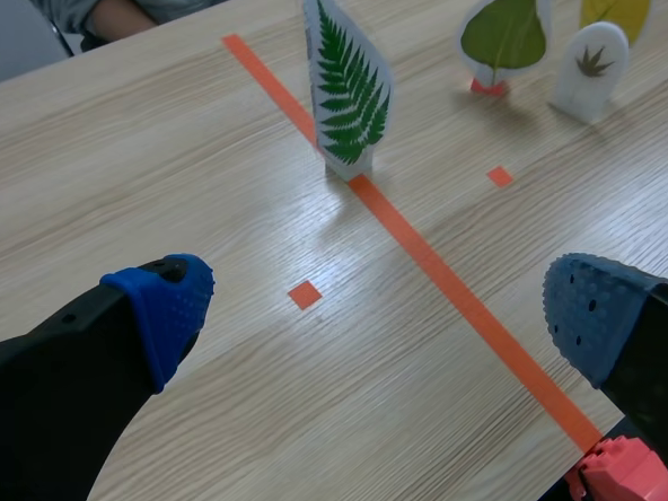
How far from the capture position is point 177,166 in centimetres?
41.7

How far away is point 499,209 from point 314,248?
17.0 cm

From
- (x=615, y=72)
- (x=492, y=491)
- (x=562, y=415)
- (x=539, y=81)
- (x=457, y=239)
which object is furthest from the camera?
(x=539, y=81)

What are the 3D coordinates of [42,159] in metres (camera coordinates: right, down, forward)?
(-0.275, -0.086, 0.421)

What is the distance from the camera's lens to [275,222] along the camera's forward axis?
387 millimetres

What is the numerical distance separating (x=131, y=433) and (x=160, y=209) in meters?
0.186

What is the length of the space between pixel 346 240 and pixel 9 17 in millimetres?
785

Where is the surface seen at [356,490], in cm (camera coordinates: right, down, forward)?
(1.4, 15.8, 28.8)

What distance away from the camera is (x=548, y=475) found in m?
0.291

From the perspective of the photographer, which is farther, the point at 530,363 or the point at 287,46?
the point at 287,46

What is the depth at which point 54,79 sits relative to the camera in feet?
1.553

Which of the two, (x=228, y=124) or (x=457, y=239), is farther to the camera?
(x=228, y=124)

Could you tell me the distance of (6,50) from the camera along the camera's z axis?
79.5cm

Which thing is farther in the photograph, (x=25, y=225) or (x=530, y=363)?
(x=25, y=225)

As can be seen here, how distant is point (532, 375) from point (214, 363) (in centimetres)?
23.5

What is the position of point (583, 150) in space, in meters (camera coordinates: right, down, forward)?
(0.246, -0.098, 0.429)

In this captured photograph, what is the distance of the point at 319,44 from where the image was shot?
293mm

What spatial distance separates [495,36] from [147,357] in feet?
1.452

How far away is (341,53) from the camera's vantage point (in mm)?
299

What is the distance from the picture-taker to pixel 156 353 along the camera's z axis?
0.308 feet

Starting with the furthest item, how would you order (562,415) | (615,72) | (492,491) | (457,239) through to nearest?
(615,72)
(457,239)
(562,415)
(492,491)

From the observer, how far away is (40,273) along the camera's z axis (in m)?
0.363

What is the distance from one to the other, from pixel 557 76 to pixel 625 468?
1.195 ft
